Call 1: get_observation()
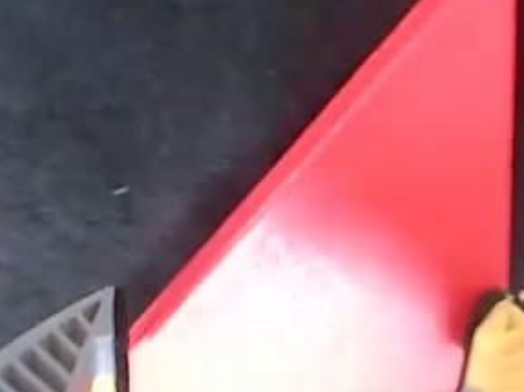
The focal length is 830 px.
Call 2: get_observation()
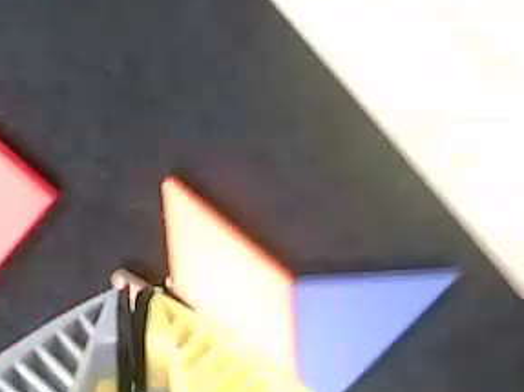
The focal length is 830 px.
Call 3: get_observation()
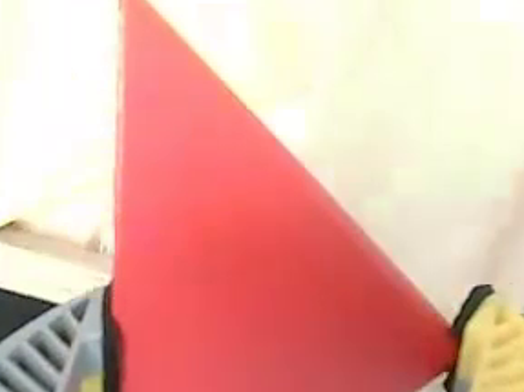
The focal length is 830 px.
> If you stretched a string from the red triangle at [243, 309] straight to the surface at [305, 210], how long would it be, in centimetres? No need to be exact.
Roughly 2 centimetres.
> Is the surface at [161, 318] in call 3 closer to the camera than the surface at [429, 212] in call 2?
Yes.
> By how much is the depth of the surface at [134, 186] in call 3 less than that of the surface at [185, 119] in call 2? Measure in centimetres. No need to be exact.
14 centimetres.
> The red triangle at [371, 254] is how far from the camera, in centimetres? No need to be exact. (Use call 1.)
Roughly 13 centimetres.
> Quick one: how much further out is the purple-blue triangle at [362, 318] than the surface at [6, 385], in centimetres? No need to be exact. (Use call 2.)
Roughly 15 centimetres.
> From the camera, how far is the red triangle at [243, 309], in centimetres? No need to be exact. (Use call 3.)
Roughly 12 centimetres.
